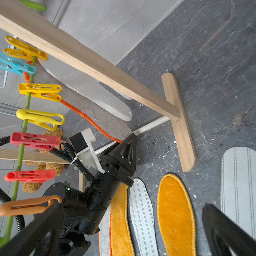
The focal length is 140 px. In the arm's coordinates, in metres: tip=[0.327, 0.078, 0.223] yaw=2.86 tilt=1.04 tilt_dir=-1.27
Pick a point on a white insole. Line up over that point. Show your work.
White insole: pixel (92, 90)
Spot straight below the gripper: (221, 194)
Gap right in the image ≈ -0.167 m
Gap up in the image ≈ 0.183 m
Image right, in the arm's axes = (cos(yaw), sin(yaw)) = (cos(2.86), sin(2.86)) = (-0.961, 0.278)
Image up, in the arm's axes = (-sin(yaw), cos(yaw)) = (-0.278, -0.961)
Move = gap right × image right + gap up × image up = -0.167 × (-0.961, 0.278) + 0.183 × (-0.278, -0.961) = (0.110, -0.222) m
Target = tip + move = (0.327, 0.078) + (0.110, -0.222) = (0.437, -0.144) m
Distance to move = √(0.110² + (-0.222)²) = 0.248 m
Lined up before moving (within 0.02 m)? 0.248 ≥ 0.02, so no
